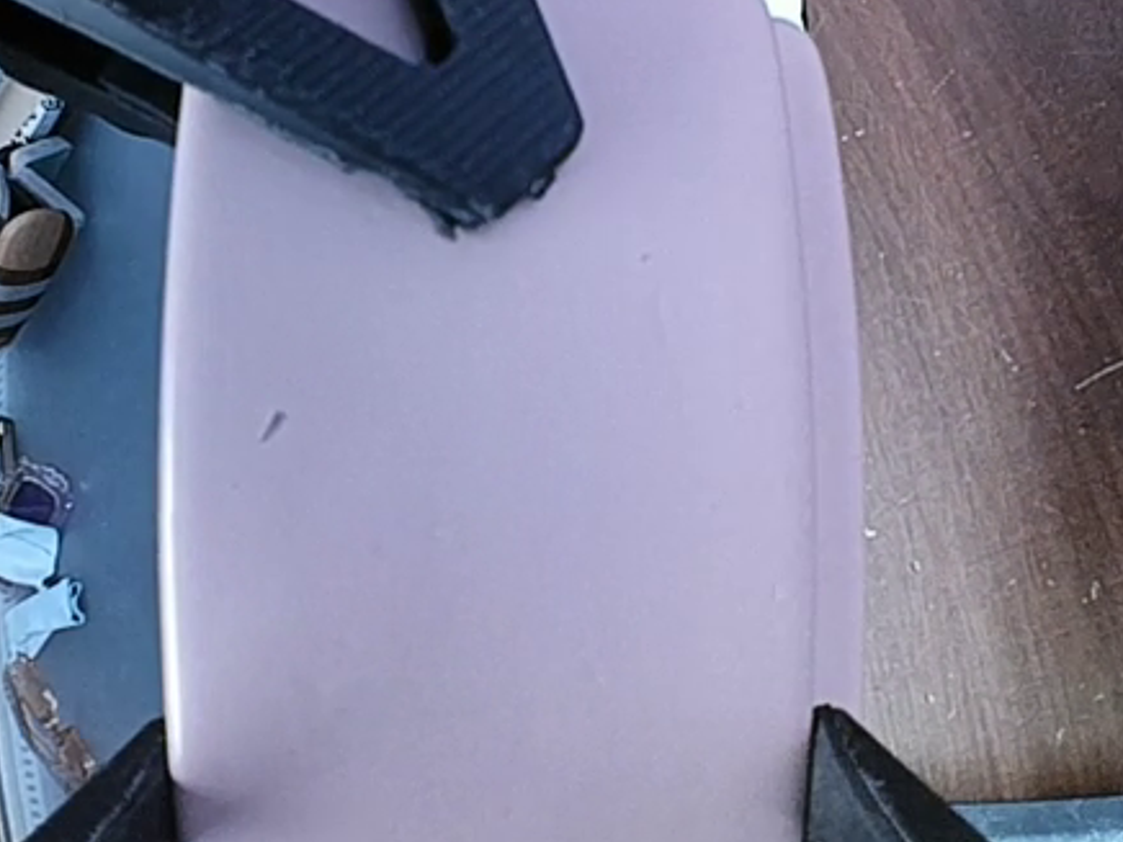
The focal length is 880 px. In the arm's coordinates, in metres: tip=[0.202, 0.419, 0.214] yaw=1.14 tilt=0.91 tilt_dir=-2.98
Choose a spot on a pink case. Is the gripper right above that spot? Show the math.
Pink case: pixel (513, 485)
Spot straight below the gripper: (498, 768)
Offset right in the picture ~ 0.015 m
Offset up in the picture ~ 0.032 m
Picture right, in the arm's axes = (cos(yaw), sin(yaw)) = (cos(1.14), sin(1.14)) = (0.418, 0.909)
Picture up, in the arm's axes = (-sin(yaw), cos(yaw)) = (-0.909, 0.418)
Move = offset right * picture right + offset up * picture up = 0.015 * (0.418, 0.909) + 0.032 * (-0.909, 0.418) = (-0.023, 0.027) m
Goal = tip + move = (0.202, 0.419) + (-0.023, 0.027) = (0.179, 0.446) m
Length of the move = sqrt((-0.023)**2 + 0.027**2) = 0.035 m
Lined up (within 0.02 m)? 0.035 >= 0.02, so no
